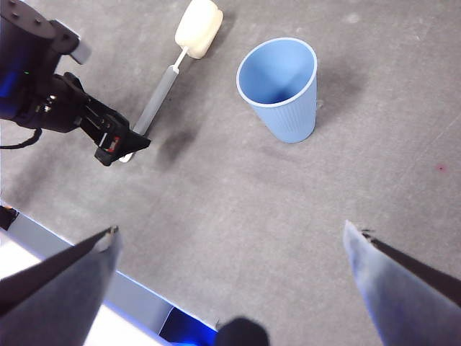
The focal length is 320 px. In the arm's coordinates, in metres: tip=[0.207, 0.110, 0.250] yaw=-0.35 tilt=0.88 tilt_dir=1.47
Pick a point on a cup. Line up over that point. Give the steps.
Cup: pixel (281, 90)
Spot straight below the gripper: (299, 299)
Gap right in the picture ≈ 0.003 m
Gap up in the picture ≈ 0.235 m
Picture right, in the arm's axes = (cos(yaw), sin(yaw)) = (cos(-0.35), sin(-0.35)) = (0.939, -0.343)
Picture up, in the arm's axes = (-sin(yaw), cos(yaw)) = (0.343, 0.939)
Move = gap right * picture right + gap up * picture up = 0.003 * (0.939, -0.343) + 0.235 * (0.343, 0.939) = (0.083, 0.220) m
Goal = tip + move = (0.207, 0.110) + (0.083, 0.220) = (0.290, 0.330) m
Length of the move = sqrt(0.083^2 + 0.220^2) = 0.235 m
Lined up to begin with (within 0.02 m)? 0.235 >= 0.02, so no
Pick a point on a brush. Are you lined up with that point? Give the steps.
Brush: pixel (164, 90)
Spot straight below the gripper: (299, 299)
Gap right in the picture ≈ -0.181 m
Gap up in the picture ≈ 0.304 m
Picture right, in the arm's axes = (cos(yaw), sin(yaw)) = (cos(-0.35), sin(-0.35)) = (0.939, -0.343)
Picture up, in the arm's axes = (-sin(yaw), cos(yaw)) = (0.343, 0.939)
Move = gap right * picture right + gap up * picture up = -0.181 * (0.939, -0.343) + 0.304 * (0.343, 0.939) = (-0.066, 0.348) m
Goal = tip + move = (0.207, 0.110) + (-0.066, 0.348) = (0.141, 0.458) m
Length of the move = sqrt((-0.066)^2 + 0.348^2) = 0.354 m
Lined up (within 0.02 m)? 0.354 >= 0.02, so no
